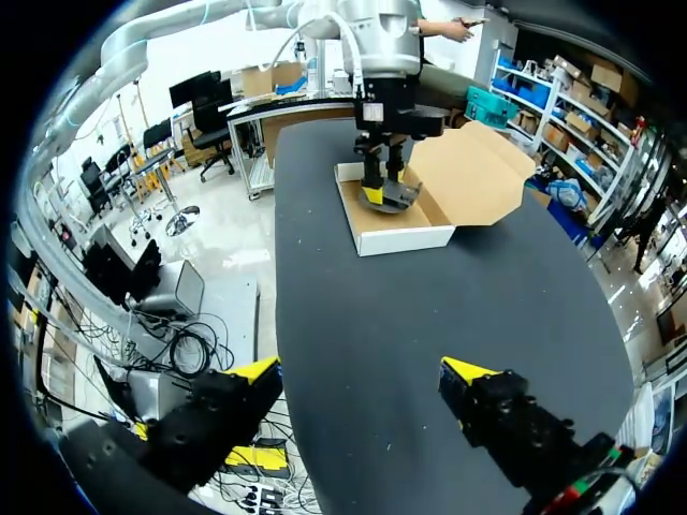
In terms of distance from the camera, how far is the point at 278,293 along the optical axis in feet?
0.919

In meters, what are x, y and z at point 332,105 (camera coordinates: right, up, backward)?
(-0.164, 1.069, -1.128)

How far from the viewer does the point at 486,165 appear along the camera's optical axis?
0.985 feet

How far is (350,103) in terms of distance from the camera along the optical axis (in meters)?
1.146

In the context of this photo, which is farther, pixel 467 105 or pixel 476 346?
pixel 467 105

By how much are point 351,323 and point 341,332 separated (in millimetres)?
16

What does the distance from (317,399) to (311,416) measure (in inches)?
0.80

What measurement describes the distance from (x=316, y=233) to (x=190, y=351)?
94.6cm

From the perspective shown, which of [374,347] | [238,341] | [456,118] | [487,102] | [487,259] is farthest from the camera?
[456,118]

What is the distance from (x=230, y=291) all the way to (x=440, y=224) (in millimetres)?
1036

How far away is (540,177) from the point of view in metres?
1.657

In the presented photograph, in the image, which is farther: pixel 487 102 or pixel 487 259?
pixel 487 102

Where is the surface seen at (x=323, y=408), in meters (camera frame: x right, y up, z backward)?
(-0.036, -0.139, -0.203)

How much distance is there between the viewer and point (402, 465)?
0.168m

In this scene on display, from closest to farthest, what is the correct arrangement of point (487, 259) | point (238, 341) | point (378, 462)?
point (378, 462)
point (487, 259)
point (238, 341)

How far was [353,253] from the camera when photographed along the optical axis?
321 mm

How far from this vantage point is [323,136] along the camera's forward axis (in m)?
0.582

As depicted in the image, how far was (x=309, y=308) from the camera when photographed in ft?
0.883

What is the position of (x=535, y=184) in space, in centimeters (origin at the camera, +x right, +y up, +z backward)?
(165.3, 84.6, -149.6)

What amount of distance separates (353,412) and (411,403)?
0.204 feet

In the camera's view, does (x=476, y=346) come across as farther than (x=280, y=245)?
No

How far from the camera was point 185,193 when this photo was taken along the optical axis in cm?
172.7

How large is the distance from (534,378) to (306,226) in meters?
0.416
